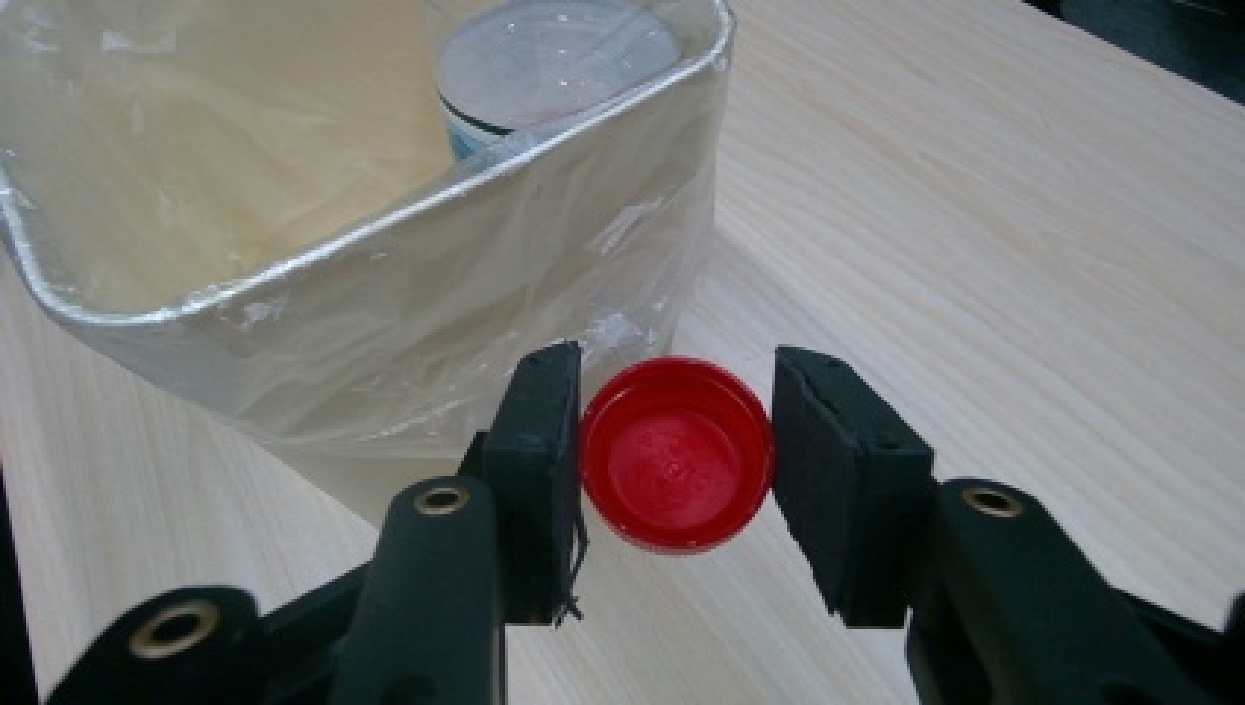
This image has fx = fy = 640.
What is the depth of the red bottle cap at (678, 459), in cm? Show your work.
Real span: about 2.9 cm
Edge pixels: (678, 359), (678, 553)
Span in the image = 553 - 359 = 194 px
Distance from the camera = focal length * real span / span in the image = 640 * 2.9 / 194 = 9.6 cm
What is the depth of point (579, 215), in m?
0.14
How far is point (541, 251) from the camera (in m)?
0.15
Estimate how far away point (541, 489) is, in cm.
7.3
